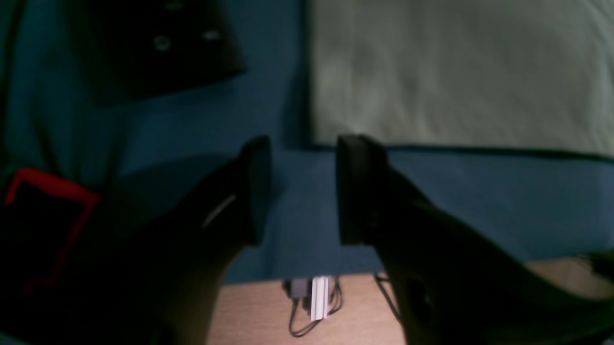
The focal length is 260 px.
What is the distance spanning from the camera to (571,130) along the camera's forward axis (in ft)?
0.62

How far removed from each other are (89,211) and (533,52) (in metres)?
0.27

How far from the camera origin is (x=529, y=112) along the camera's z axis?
0.577ft

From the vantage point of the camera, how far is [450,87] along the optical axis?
6.15 inches

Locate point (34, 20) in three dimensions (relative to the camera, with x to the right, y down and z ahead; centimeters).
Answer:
(-10.7, -6.0, 9.8)

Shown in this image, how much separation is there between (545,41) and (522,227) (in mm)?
131

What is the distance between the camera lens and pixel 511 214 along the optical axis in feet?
0.58

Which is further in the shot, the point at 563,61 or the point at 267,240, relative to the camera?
the point at 563,61

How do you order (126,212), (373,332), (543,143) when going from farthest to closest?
(373,332) → (543,143) → (126,212)

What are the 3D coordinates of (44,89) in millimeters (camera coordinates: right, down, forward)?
(-104, -34, 100)

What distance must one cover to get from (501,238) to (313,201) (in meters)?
0.14

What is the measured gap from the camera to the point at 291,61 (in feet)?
0.42

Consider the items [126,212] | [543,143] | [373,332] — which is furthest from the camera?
[373,332]

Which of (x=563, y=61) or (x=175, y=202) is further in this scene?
(x=563, y=61)

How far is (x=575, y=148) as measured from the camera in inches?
7.45

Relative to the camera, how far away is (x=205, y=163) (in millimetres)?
119

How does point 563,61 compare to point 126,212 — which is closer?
point 126,212

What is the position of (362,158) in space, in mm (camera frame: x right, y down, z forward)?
(17, -5, 85)

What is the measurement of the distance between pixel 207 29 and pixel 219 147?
4.9cm

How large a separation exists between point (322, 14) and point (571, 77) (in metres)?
0.19

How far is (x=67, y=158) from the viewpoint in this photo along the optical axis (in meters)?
0.10

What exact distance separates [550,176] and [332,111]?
177mm

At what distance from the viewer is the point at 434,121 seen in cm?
15.4
